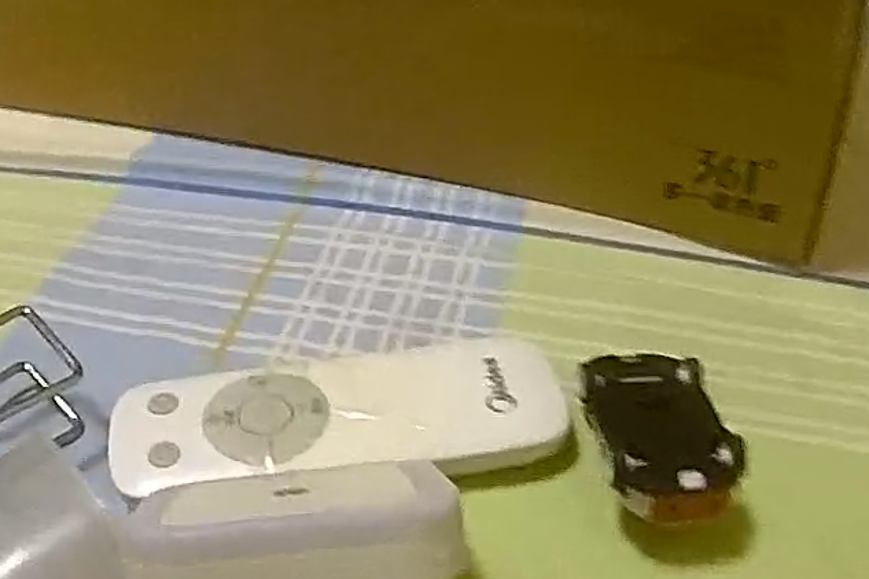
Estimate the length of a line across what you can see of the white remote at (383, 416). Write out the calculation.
Actual span ~ 11.5 cm
Edges: (107, 448), (565, 395)
Apparent span = sqrt((565 - 107)**2 + (448 - 395)**2) = 461 px
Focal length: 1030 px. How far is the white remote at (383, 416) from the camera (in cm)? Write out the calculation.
Depth = focal length * actual span / apparent span = 1030 * 11.5 / 461 = 25.7 cm
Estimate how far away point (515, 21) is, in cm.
28.6
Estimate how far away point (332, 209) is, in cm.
33.8
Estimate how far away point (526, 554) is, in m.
0.24
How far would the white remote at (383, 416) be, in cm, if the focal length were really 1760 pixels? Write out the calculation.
Depth = focal length * actual span / apparent span = 1760 * 11.5 / 461 = 43.9 cm
